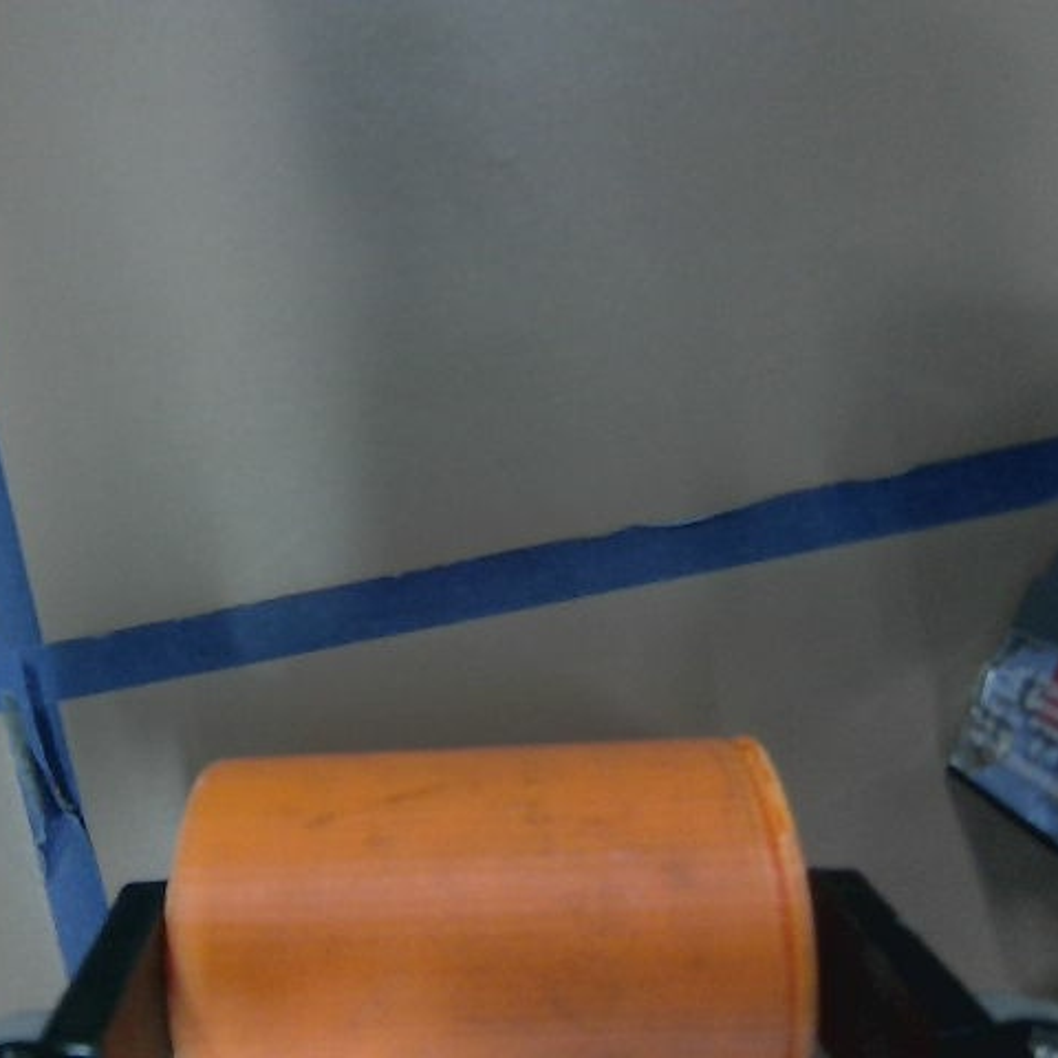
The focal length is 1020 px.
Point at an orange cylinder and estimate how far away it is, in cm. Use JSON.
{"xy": [569, 902], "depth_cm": 11.8}
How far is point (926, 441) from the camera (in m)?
0.16
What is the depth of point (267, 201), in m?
0.16
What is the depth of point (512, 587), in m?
0.17
